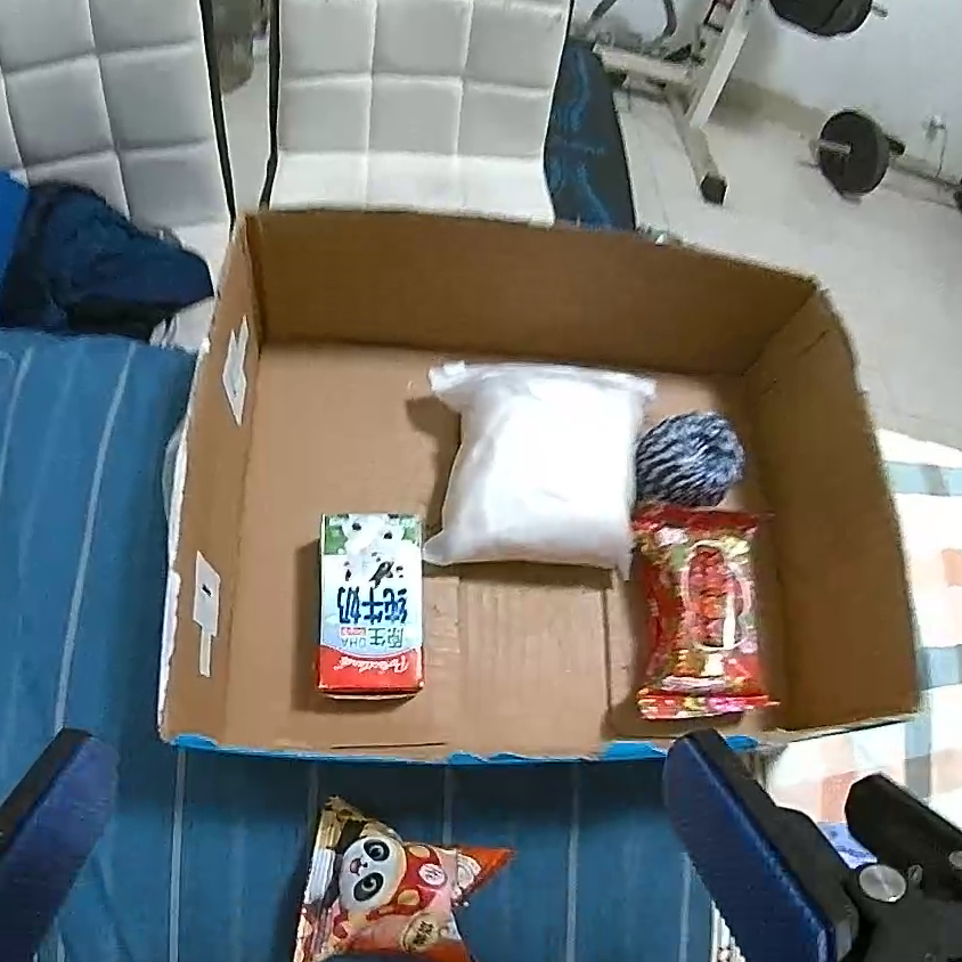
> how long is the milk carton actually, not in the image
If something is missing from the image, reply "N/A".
8.9 centimetres
